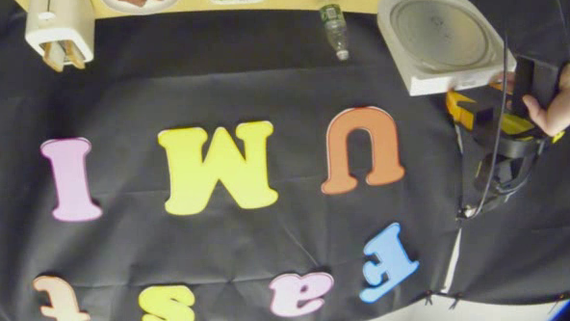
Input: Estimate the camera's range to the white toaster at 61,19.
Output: The depth of the white toaster at 61,19 is 0.422 metres.
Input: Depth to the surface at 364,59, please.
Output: The image puts the surface at 364,59 at a depth of 1.000 metres.
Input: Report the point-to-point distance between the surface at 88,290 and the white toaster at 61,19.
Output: The real-world distance between the surface at 88,290 and the white toaster at 61,19 is approximately 1.021 metres.
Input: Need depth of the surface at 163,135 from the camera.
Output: In camera coordinates, the surface at 163,135 has a depth of 0.868 metres.
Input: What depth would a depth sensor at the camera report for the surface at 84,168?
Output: The surface at 84,168 appears at a camera distance of 0.804 metres.
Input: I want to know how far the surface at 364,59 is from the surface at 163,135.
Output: A straight line from the surface at 364,59 to the surface at 163,135 would be 0.730 metres long.
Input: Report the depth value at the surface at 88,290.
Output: The depth of the surface at 88,290 is 0.870 metres.
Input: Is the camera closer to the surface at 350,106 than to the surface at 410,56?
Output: No.
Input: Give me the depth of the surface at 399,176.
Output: The estimated depth of the surface at 399,176 from the camera is 1.064 metres.
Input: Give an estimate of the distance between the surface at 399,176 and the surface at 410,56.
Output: The distance from the surface at 399,176 to the surface at 410,56 is 0.676 metres.
